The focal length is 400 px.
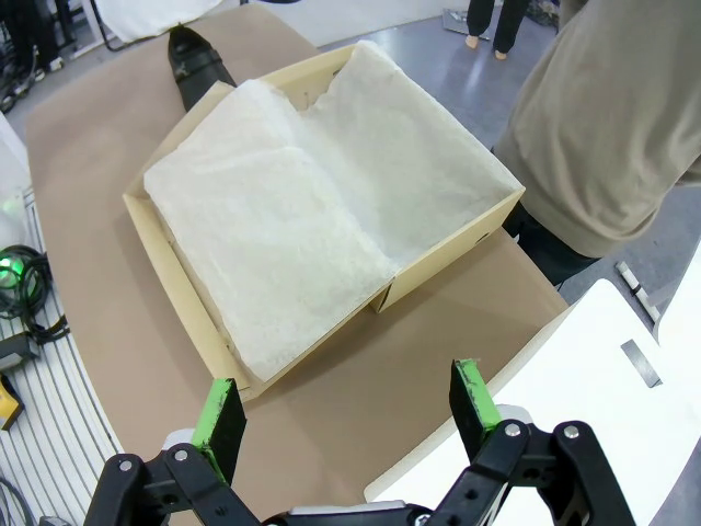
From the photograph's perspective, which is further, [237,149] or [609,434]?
[237,149]

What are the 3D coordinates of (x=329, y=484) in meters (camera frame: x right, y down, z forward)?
(-0.025, 0.237, 0.398)

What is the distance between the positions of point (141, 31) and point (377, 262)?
1.697 meters

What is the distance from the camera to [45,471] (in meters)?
0.463

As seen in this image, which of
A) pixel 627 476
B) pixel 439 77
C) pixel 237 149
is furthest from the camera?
pixel 439 77

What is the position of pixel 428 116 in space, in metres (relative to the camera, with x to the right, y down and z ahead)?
(0.104, -0.209, 0.501)

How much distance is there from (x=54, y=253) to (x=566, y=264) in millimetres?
899

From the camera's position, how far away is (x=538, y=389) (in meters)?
0.322

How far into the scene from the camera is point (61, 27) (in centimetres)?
113.1

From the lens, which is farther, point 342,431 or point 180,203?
point 180,203

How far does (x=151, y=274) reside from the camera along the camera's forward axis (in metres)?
0.484

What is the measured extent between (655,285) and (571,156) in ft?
4.618

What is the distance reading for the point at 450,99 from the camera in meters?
1.997

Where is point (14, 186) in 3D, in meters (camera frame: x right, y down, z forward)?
(-0.802, -0.202, 0.683)

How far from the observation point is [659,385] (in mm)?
353

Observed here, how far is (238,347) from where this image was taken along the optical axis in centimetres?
43.9

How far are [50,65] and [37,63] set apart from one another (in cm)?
7.6

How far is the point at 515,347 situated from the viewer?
0.477 meters

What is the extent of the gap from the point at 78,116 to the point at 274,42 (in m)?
0.421

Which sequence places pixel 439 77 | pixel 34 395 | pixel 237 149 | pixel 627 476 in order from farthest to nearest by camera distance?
pixel 439 77 > pixel 34 395 > pixel 237 149 > pixel 627 476

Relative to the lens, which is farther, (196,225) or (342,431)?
(196,225)

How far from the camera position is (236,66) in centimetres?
66.3

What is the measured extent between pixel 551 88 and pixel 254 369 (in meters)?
0.593
